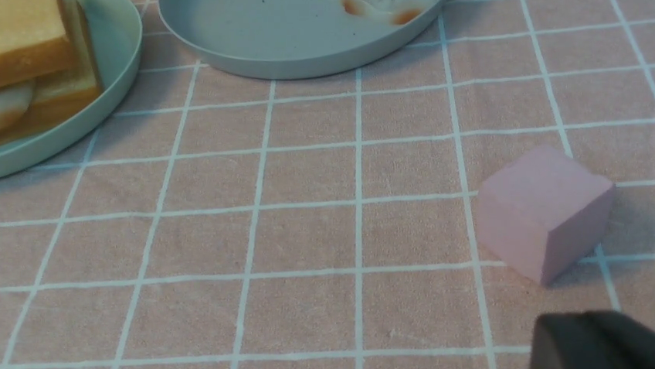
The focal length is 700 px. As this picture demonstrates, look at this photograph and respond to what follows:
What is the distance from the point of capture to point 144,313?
0.289 metres

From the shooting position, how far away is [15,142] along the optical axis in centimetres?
37.8

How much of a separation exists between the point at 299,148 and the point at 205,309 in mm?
101

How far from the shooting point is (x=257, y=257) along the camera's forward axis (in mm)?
303

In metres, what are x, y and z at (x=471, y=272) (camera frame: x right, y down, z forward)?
(0.058, 0.035, 0.283)

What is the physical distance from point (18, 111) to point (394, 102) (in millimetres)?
196

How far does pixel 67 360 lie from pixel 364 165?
0.514ft

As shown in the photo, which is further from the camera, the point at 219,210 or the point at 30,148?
the point at 30,148

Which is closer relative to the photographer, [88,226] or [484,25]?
[88,226]

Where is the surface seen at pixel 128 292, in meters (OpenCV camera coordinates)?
(-0.085, 0.047, 0.298)

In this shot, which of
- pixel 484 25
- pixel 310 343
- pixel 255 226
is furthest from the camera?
pixel 484 25

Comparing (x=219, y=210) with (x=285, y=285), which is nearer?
(x=285, y=285)

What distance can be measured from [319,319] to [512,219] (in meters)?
0.083

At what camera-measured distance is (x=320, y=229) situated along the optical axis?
1.017 ft

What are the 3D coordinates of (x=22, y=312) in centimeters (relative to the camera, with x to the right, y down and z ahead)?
(-13.1, 5.5, 29.7)

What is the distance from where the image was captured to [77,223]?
13.05 inches

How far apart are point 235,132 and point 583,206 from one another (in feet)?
0.594

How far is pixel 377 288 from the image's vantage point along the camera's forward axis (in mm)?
283

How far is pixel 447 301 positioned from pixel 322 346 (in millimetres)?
52

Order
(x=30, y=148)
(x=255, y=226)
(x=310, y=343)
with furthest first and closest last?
1. (x=30, y=148)
2. (x=255, y=226)
3. (x=310, y=343)

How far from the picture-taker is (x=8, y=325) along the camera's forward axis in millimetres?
293

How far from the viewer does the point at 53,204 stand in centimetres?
34.4

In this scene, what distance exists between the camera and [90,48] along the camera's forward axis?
418mm
